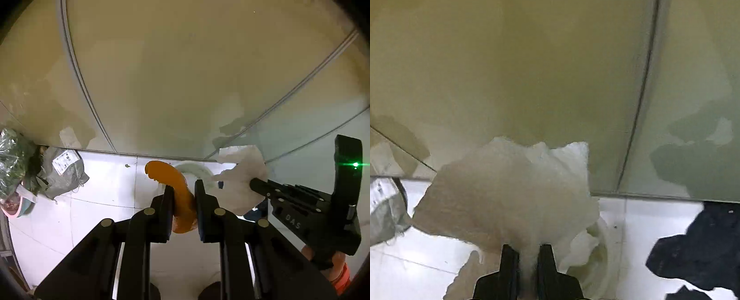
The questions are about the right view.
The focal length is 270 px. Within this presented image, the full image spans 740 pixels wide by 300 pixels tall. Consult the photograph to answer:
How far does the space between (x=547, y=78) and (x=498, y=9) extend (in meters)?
0.07

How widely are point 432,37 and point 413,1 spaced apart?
32 millimetres

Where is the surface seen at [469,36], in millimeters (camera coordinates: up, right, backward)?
(74, -51, -156)

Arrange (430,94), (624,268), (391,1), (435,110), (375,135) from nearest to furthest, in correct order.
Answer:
1. (391,1)
2. (430,94)
3. (435,110)
4. (375,135)
5. (624,268)

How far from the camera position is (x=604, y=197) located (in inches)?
20.61

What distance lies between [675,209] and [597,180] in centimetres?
20.7

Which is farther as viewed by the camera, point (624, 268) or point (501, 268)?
point (624, 268)

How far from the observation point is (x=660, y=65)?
16.5 centimetres

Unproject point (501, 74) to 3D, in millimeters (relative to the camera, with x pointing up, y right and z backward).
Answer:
(56, -38, -194)

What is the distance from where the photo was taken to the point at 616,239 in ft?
1.64

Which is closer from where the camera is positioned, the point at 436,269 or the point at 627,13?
the point at 627,13

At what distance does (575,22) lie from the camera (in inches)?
5.62

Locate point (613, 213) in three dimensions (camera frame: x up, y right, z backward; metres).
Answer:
(-0.121, 0.117, -0.519)

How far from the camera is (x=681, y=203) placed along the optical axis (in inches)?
19.57

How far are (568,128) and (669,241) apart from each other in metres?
0.37

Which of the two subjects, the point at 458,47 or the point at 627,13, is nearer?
the point at 627,13

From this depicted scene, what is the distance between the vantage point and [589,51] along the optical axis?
16.3 centimetres

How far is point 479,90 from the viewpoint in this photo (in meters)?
0.22

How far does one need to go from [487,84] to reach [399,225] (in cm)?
52.3

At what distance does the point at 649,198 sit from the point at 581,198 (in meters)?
0.41

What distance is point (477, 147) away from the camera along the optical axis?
1.103 feet

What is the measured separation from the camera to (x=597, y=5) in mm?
129

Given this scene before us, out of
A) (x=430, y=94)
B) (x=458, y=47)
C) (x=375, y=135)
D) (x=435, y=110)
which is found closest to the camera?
(x=458, y=47)
